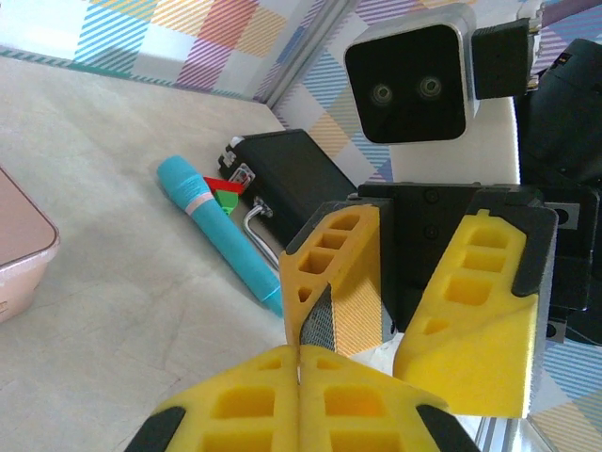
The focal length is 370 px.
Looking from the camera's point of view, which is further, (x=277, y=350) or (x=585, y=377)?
(x=585, y=377)

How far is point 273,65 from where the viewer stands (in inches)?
31.11

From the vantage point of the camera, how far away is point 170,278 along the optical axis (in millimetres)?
378

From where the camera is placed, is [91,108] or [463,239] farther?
[91,108]

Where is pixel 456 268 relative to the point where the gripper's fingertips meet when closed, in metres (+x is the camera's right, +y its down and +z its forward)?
(0.044, -0.024, 0.009)

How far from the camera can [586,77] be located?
168mm

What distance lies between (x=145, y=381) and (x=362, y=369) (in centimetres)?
28.0

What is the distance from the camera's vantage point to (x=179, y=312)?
36.0 centimetres

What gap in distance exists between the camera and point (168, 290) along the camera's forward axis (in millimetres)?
368

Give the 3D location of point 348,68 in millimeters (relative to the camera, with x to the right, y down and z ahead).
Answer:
(20, -61, 140)

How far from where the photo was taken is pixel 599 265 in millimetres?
189

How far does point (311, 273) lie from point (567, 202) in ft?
0.315

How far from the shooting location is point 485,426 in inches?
22.09

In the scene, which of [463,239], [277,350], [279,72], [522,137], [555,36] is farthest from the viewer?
[279,72]

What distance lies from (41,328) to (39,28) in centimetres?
38.9

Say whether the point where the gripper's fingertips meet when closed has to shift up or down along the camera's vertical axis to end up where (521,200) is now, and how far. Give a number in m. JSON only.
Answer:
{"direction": "up", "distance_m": 0.044}

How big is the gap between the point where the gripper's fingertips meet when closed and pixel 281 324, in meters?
0.349

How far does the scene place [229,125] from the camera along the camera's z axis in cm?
65.5

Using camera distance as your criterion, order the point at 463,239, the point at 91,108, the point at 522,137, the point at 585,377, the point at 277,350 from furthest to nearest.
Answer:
the point at 585,377, the point at 91,108, the point at 522,137, the point at 463,239, the point at 277,350

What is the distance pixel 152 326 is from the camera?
335 millimetres

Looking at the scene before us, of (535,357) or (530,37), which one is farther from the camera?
(530,37)

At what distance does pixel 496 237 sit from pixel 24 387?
302mm

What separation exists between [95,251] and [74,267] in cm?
2.6

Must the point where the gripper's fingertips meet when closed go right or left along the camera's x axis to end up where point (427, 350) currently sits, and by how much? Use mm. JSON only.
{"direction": "right", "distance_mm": 30}

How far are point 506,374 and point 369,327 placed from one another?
2.28 inches

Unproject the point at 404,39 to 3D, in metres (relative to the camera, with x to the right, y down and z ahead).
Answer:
(0.037, -0.064, 0.125)

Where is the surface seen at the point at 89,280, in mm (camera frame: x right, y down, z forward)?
(-182, 47, 325)
